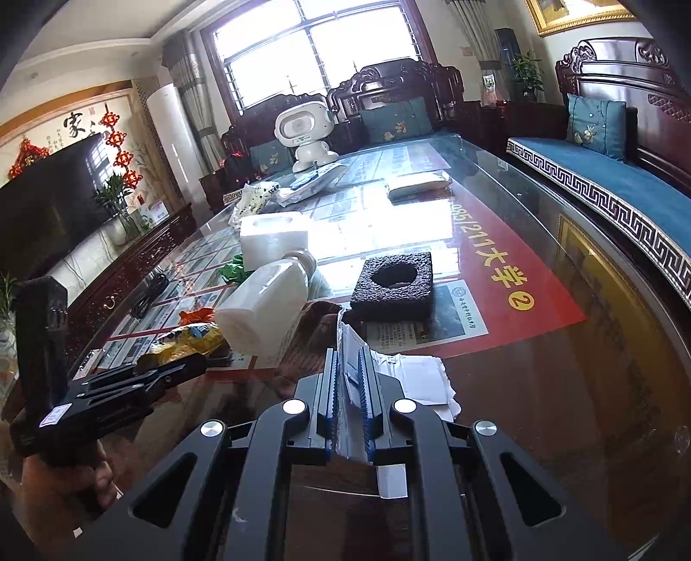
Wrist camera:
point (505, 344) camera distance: 17 centimetres
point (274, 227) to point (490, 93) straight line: 196 centimetres
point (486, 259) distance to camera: 25 centimetres
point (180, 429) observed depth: 18 centimetres
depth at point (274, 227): 32 centimetres
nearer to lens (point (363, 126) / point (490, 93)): Point (490, 93)
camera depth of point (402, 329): 21 centimetres
